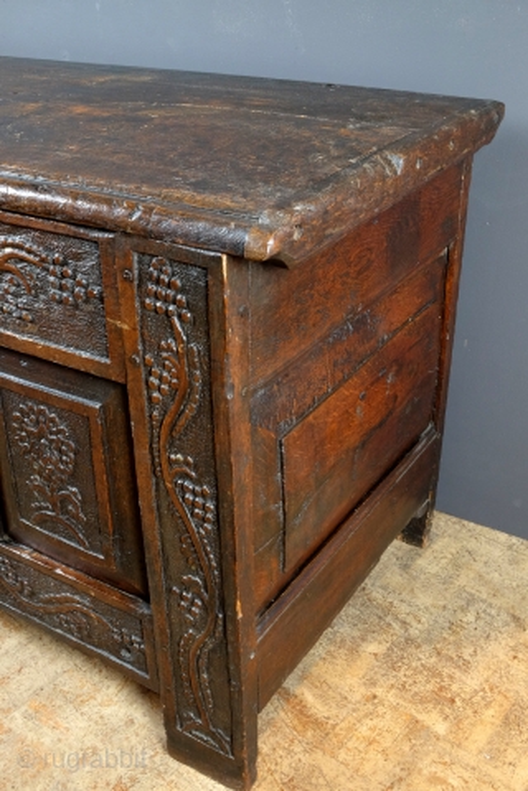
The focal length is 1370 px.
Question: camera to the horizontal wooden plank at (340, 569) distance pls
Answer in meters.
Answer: 1.80

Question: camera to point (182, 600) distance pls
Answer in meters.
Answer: 1.60

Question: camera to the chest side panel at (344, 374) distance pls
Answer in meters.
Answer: 1.66

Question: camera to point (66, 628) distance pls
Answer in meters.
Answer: 1.79

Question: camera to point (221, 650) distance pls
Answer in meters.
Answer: 1.60

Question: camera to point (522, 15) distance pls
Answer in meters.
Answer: 1.81

